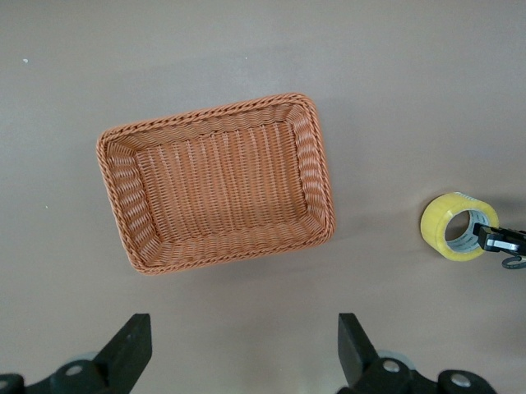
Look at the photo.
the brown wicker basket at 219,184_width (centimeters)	23.8
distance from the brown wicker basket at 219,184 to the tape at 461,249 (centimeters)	43.4
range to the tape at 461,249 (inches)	21.6
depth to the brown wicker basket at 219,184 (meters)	0.550
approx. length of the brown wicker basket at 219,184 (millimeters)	340
